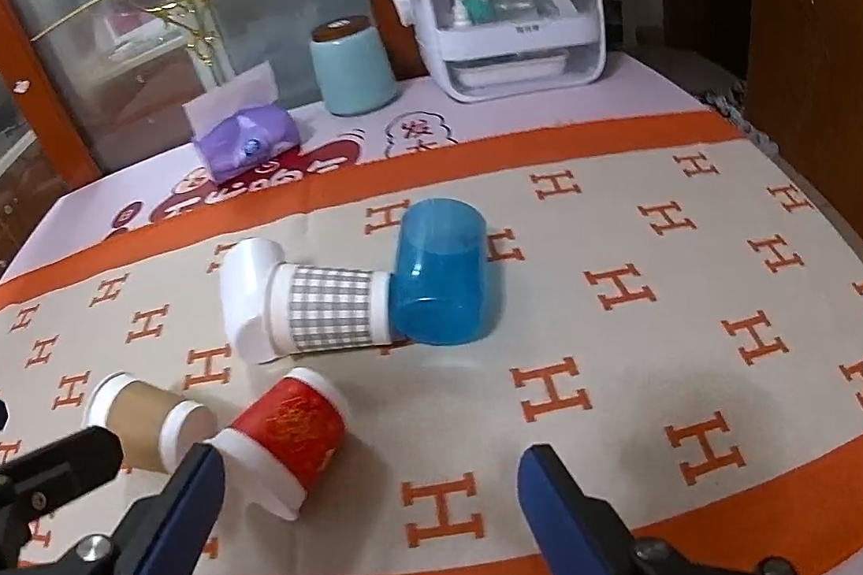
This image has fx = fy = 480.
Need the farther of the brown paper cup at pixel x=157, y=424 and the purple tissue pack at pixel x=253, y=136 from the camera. The purple tissue pack
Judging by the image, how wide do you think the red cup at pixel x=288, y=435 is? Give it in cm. About 6 centimetres
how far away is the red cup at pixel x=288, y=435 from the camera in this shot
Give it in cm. About 27 centimetres
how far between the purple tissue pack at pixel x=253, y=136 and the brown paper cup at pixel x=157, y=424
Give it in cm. About 44 centimetres
